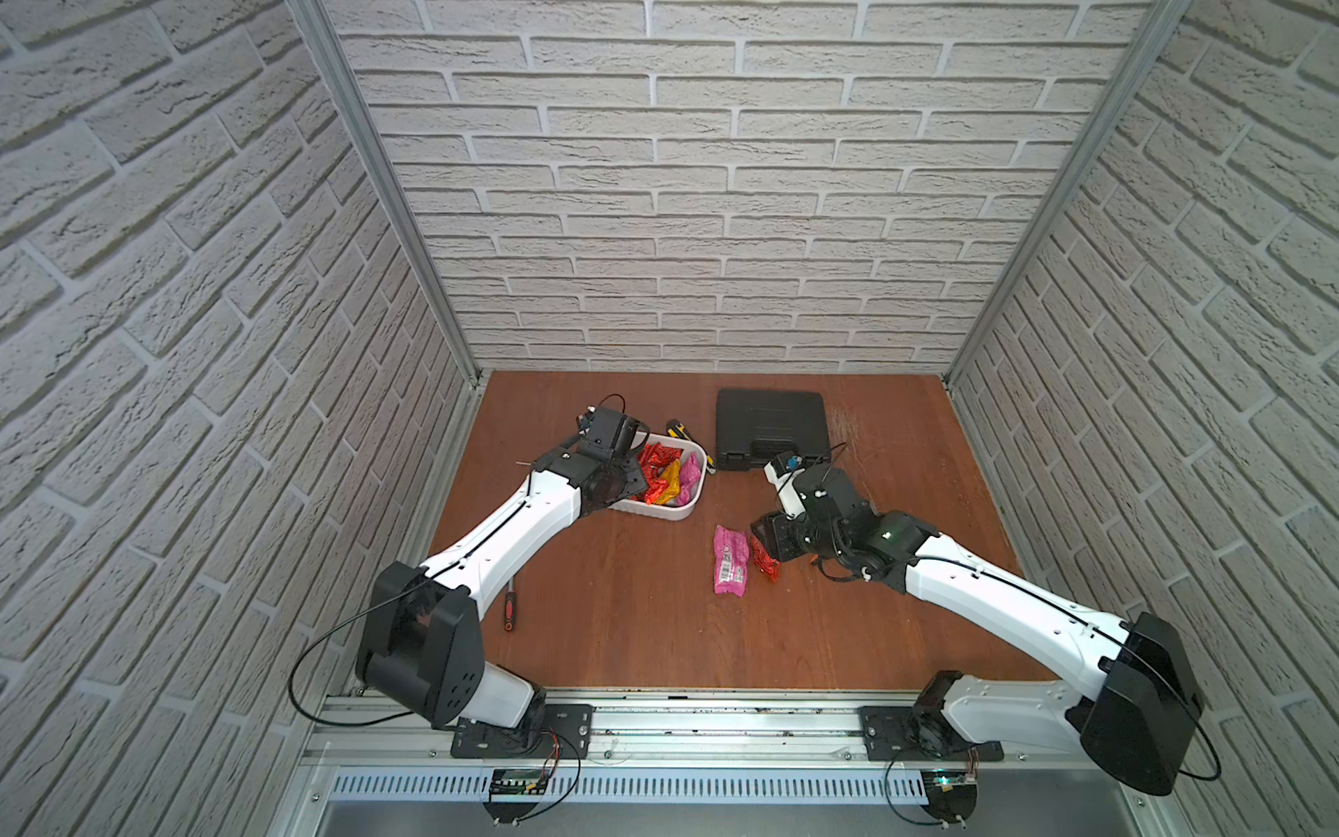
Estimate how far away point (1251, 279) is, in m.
0.60
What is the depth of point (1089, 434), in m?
0.85
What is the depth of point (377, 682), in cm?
44.1
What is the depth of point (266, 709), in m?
0.67
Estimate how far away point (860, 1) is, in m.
0.71
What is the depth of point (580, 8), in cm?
71.2
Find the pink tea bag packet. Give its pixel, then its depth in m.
(731, 545), 0.912 m
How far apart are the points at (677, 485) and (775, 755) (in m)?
0.45
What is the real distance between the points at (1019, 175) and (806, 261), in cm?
38.7
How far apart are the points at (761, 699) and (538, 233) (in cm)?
92.4
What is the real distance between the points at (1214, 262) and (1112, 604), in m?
0.52
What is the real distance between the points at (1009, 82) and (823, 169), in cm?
29.4
